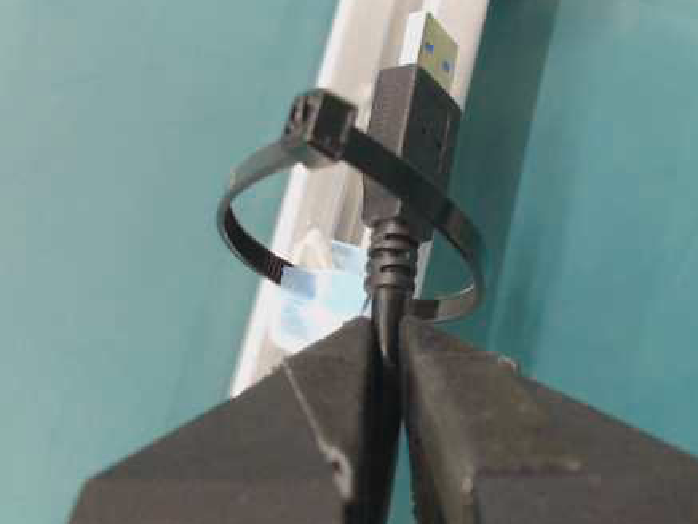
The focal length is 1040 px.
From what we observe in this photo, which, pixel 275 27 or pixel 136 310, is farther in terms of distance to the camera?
pixel 275 27

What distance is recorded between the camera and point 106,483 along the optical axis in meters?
0.079

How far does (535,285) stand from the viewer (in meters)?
0.233

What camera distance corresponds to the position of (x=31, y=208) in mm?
219

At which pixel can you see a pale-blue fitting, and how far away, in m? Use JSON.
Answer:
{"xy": [326, 283], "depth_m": 0.185}

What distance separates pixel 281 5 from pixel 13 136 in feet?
0.223

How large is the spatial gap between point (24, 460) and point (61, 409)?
0.040 feet

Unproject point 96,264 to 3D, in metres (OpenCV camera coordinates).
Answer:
(-0.053, 0.001, 0.218)

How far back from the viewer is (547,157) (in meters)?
0.243

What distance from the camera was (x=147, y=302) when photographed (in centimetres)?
21.7

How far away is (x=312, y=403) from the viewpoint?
0.348 feet

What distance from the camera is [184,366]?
21.4cm

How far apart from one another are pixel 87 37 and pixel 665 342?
0.146m

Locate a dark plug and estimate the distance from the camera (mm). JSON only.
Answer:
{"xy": [416, 117], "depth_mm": 163}

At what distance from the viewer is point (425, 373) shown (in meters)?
0.121

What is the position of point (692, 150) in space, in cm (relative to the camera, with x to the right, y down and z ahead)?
(8.2, -2.7, 25.0)

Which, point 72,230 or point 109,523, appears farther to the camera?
point 72,230

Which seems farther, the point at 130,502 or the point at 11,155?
the point at 11,155
